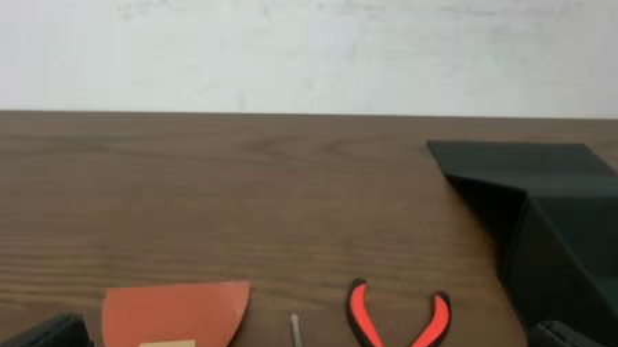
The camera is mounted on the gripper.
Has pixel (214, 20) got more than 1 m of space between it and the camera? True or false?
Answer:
false
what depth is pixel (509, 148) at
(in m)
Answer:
about 0.547 m
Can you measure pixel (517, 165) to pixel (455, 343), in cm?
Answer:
about 28.4 cm
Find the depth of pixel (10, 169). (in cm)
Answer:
about 48.7 cm
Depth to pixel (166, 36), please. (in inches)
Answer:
about 24.3 in
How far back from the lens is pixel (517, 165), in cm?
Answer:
about 51.1 cm
